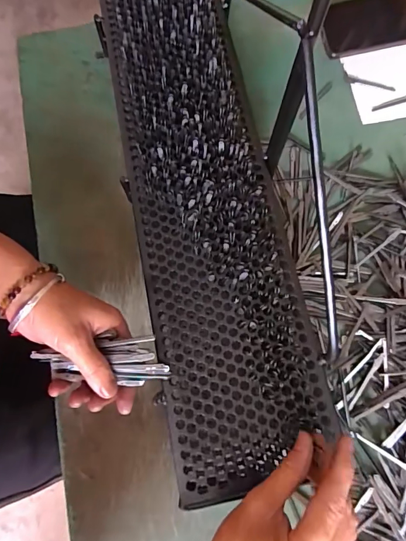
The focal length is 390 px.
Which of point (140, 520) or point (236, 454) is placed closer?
point (236, 454)

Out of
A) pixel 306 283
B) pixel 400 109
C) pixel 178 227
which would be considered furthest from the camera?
pixel 400 109

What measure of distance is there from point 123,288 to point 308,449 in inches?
9.52

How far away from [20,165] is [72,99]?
0.81m

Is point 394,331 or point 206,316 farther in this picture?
point 394,331

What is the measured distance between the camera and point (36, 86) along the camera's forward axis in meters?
0.50

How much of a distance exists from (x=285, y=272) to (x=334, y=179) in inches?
6.48

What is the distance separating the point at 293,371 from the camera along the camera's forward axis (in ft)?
1.15

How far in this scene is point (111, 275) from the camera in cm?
43.9

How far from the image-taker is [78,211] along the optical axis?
1.530ft

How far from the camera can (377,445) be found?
0.40 m

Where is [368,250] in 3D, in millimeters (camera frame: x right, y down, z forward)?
(190, -26, 438)

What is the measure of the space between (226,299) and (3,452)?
290 mm

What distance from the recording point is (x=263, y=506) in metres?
0.28

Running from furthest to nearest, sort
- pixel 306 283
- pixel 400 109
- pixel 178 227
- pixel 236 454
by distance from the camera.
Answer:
pixel 400 109, pixel 306 283, pixel 178 227, pixel 236 454

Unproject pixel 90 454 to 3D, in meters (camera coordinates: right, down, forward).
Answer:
(-0.112, 0.181, 0.410)

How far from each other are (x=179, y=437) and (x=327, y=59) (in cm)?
48.7

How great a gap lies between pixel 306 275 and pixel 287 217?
7.3 centimetres

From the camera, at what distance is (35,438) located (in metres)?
0.44

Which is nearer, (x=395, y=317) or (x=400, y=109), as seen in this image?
(x=395, y=317)

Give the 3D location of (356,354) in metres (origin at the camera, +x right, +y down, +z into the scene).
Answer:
(0.164, 0.085, 0.416)

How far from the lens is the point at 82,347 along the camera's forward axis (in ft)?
1.05

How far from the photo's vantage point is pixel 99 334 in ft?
1.10
